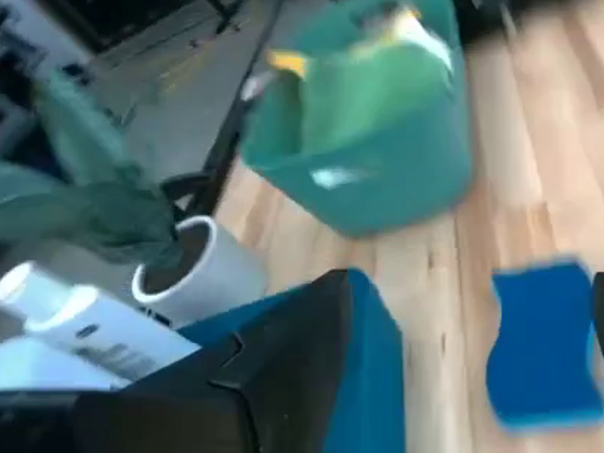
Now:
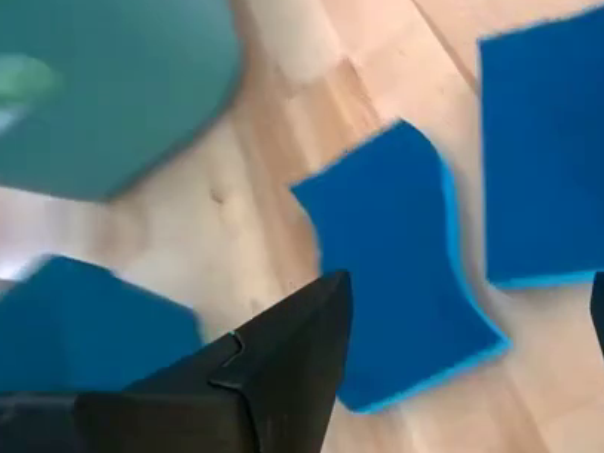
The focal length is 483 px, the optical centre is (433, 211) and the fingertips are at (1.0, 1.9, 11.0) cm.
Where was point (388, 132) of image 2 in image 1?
[564, 266]
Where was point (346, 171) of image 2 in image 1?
[531, 280]
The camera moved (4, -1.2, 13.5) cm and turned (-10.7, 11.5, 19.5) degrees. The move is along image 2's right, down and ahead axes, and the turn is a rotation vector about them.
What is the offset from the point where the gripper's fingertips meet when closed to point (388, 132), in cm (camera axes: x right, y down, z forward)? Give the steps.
Same point in image 1: (564, 266)
Lens distortion: small
Corrected for the turn = (564, 266) rotated by (10.7, -11.5, -19.5) degrees = (461, 147)
Disparity in x = 461 − 388 = 73 px
Pixels from centre = 461 − 433 = 28 px
Depth = (focal length × move right − pixels from centre × move ahead) / disparity = (483 × 4 − 28 × 13.5) / 73 = (1932 − 378) / 73 = 1554 / 73 = 21.3 cm
Right of the camera = (x − centre x) × depth / focal length = (388 − 433) × 21.3 / 483 = -2.0 cm
Down from the camera = (y − centre y) × depth / focal length = (132 − 211) × 21.3 / 483 = -3.5 cm
From the fingertips = (right, down, depth) − fingertips = (-2.0, -3.5, 21.3) − (1.0, 1.9, 11.0) = (-3.0, -5.4, 10.3) cm
Would the fingertips close on that exact spot? no
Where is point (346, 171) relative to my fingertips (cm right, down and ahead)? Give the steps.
Same point in image 1: (531, 280)
Lens distortion: small
Corrected for the turn = (531, 280) rotated by (10.7, -11.5, -19.5) degrees = (436, 171)
Disparity in x = 436 − 346 = 90 px
Pixels from centre = 436 − 433 = 3 px
Depth = (focal length × move right − pixels from centre × move ahead) / disparity = (483 × 4 − 3 × 13.5) / 90 = (1932 − 40.5) / 90 = 1891.5 / 90 = 21.0 cm
Right of the camera = (x − centre x) × depth / focal length = (346 − 433) × 21.0 / 483 = -3.8 cm
Down from the camera = (y − centre y) × depth / focal length = (171 − 211) × 21.0 / 483 = -1.7 cm
From the fingertips = (right, down, depth) − fingertips = (-3.8, -1.7, 21.0) − (1.0, 1.9, 11.0) = (-4.8, -3.6, 10.0) cm
Would the fingertips close on that exact spot? no
